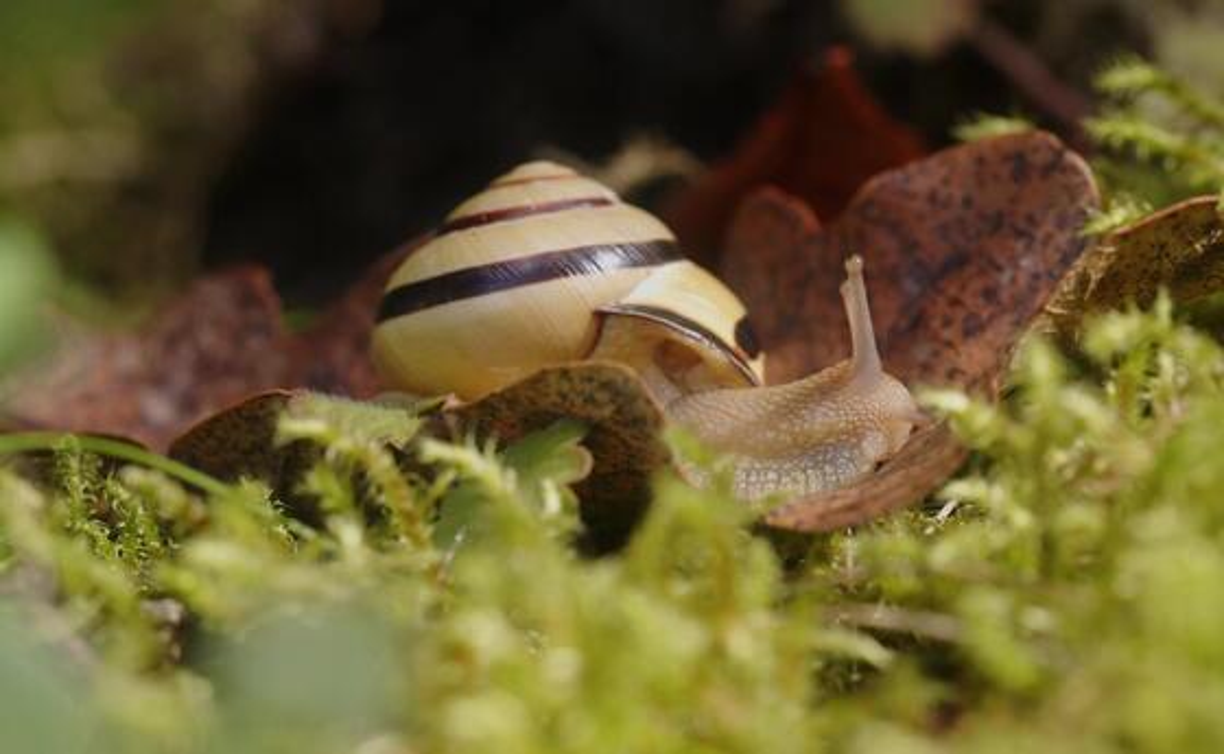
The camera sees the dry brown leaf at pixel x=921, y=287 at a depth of 11 cm.
